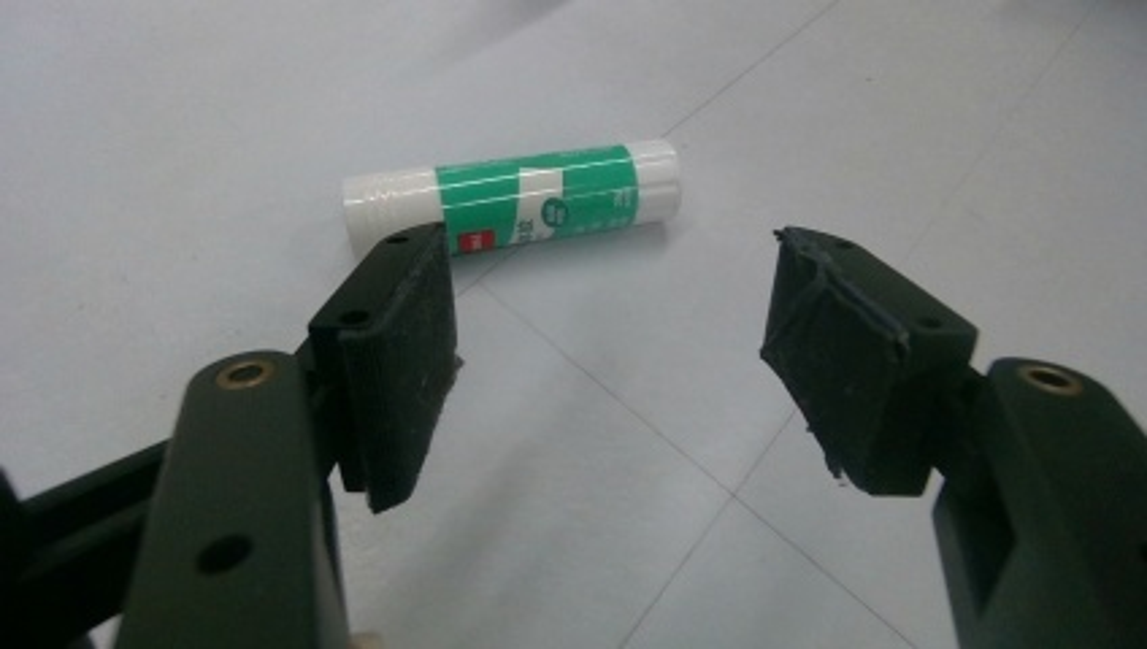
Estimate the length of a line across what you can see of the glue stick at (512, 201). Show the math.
Real span: about 9.4 cm
Opposite edges: (346, 222), (677, 182)
Apparent span = sqrt((677 - 346)^2 + (222 - 182)^2) = 333 px
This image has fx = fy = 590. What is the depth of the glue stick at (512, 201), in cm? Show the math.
Depth = focal length * real span / apparent span = 590 * 9.4 / 333 = 16.7 cm
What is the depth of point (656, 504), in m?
0.144
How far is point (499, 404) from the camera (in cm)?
15.4
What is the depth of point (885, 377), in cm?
7.7
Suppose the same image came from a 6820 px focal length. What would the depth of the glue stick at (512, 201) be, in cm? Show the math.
Depth = focal length * real span / apparent span = 6820 * 9.4 / 333 = 192.5 cm
